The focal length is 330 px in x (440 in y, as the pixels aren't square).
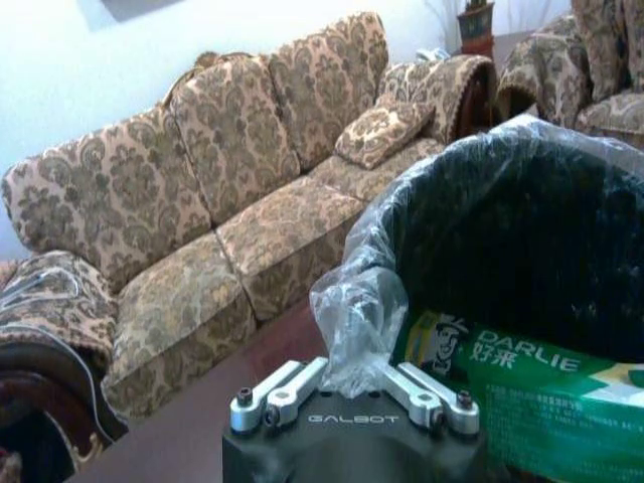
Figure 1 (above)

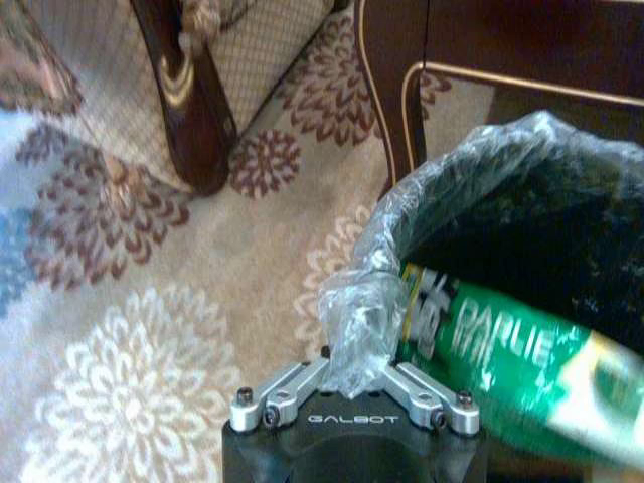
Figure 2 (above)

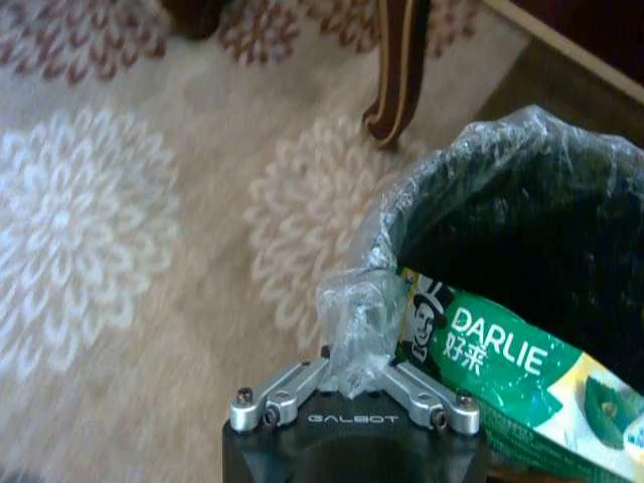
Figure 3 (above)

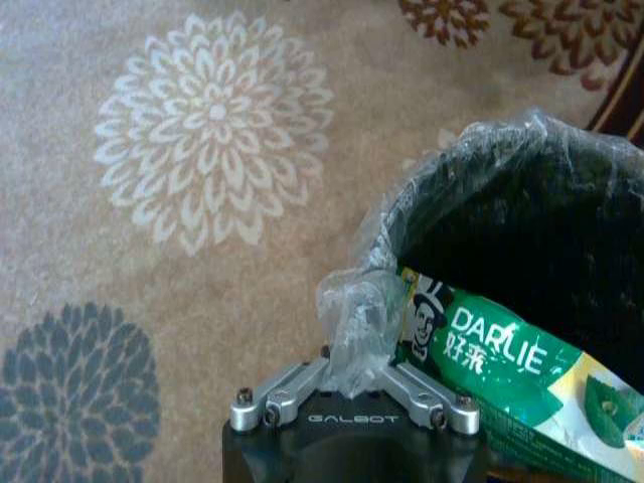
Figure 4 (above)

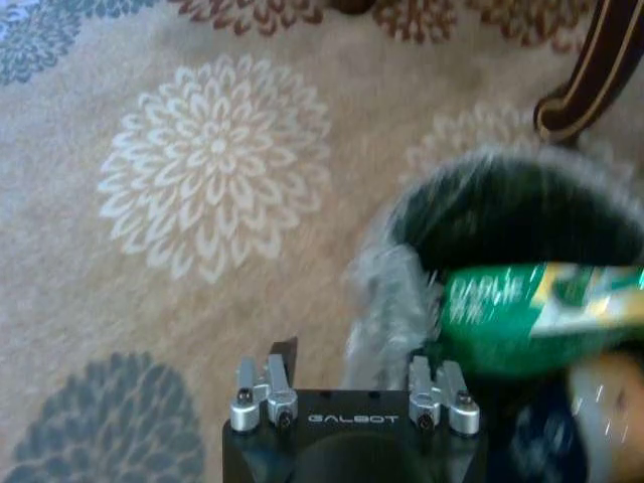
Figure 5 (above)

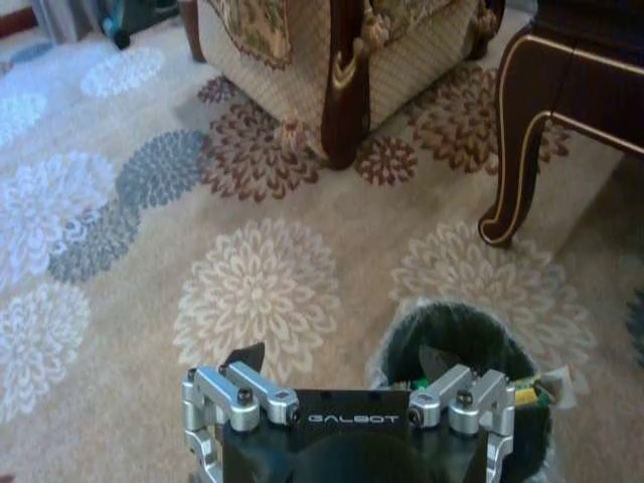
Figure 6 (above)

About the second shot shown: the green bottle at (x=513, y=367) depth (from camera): 0.6 ft
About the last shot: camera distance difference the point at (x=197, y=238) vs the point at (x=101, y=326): 0.5 ft
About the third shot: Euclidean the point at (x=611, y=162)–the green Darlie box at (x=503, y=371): 0.4 ft
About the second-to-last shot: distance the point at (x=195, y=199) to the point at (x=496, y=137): 2.0 ft
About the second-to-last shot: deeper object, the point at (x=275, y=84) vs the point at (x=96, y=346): the point at (x=275, y=84)
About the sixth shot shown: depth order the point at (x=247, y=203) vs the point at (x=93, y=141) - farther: the point at (x=93, y=141)
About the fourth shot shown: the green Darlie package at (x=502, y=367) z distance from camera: 0.6 ft
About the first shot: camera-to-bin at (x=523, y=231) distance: 0.8 ft
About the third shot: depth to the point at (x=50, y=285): 1.9 ft
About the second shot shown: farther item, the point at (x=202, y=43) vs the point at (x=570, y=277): the point at (x=202, y=43)
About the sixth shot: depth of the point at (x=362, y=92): 3.4 ft
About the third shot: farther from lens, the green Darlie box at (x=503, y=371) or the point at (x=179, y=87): the point at (x=179, y=87)
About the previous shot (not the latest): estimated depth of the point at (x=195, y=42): 2.7 ft
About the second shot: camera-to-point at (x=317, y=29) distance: 4.0 ft
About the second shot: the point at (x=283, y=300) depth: 2.5 ft
